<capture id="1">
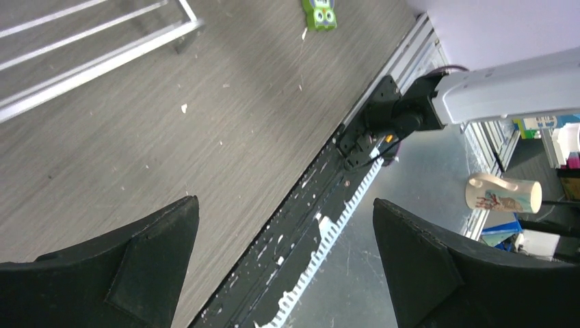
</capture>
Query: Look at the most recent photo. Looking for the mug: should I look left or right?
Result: right
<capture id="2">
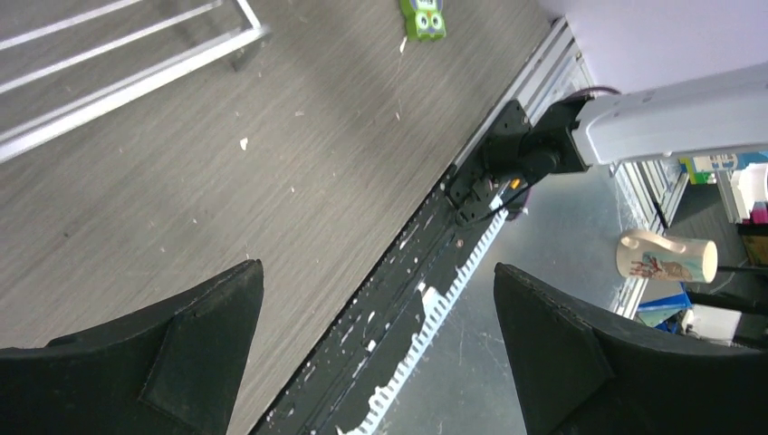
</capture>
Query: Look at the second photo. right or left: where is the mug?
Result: right
